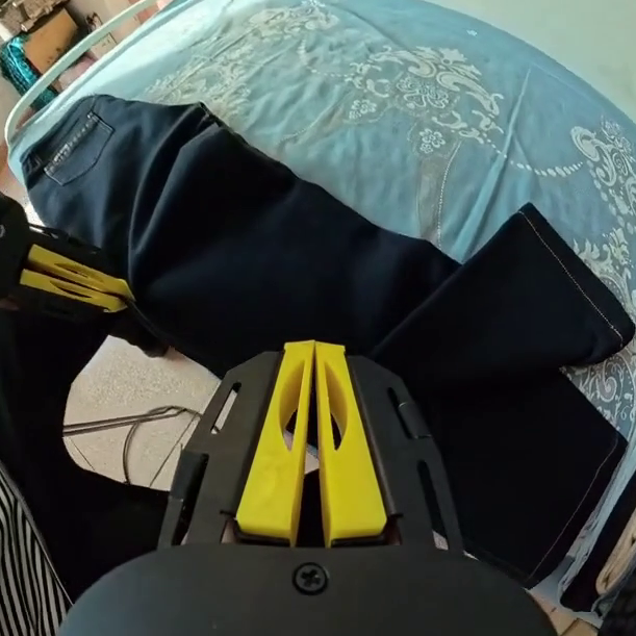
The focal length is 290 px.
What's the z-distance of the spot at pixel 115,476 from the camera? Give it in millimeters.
Around 811 mm
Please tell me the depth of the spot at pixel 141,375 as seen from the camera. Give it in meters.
Around 0.879 m
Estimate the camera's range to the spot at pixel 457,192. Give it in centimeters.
Around 32.5 cm
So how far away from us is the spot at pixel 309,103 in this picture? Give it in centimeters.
Around 38.6 cm
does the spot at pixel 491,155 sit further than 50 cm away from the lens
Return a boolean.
False
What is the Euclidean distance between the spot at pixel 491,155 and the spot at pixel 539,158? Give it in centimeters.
Around 9.2 cm
